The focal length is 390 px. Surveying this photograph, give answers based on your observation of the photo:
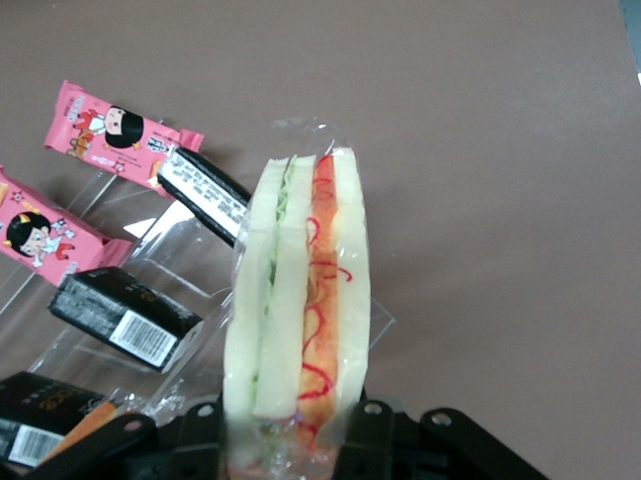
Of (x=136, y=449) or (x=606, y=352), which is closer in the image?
(x=136, y=449)

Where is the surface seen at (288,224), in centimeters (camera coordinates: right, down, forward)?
(-1.1, -0.5, 13.3)

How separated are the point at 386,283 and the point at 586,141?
0.790 feet

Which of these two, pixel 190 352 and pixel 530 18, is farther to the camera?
pixel 530 18

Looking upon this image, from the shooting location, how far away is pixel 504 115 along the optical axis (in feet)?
1.219

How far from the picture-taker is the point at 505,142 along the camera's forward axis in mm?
371

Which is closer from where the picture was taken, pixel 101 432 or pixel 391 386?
pixel 101 432

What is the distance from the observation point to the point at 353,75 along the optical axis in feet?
1.204

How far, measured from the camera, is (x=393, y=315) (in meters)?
0.367

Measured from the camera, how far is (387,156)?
1.206 ft

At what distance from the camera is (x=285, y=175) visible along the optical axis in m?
0.151

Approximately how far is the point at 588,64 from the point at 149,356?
459 mm

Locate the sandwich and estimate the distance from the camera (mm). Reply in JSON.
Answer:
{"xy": [300, 301], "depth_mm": 120}

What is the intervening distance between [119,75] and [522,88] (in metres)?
0.381

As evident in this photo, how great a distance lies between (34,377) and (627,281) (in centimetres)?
50.8

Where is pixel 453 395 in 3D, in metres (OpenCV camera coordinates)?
(0.127, 0.149, 0.368)

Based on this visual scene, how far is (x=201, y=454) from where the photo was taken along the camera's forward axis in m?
0.088

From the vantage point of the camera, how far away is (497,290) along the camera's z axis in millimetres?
370
